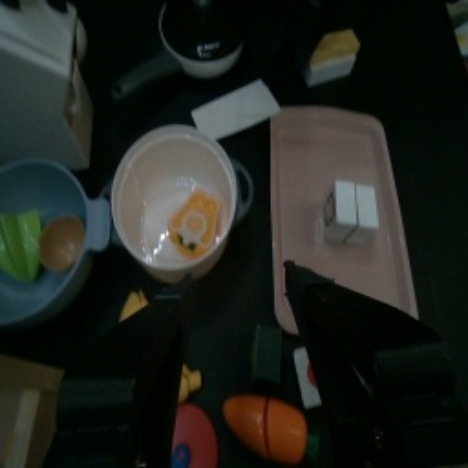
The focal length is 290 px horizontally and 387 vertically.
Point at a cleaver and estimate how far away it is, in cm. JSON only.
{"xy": [234, 110], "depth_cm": 39.2}
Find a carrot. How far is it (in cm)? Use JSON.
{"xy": [265, 425], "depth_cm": 23.7}
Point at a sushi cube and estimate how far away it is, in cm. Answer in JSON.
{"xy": [351, 211], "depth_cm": 30.4}
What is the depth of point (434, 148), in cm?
39.5
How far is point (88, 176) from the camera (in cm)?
36.1
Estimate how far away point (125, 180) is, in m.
0.299
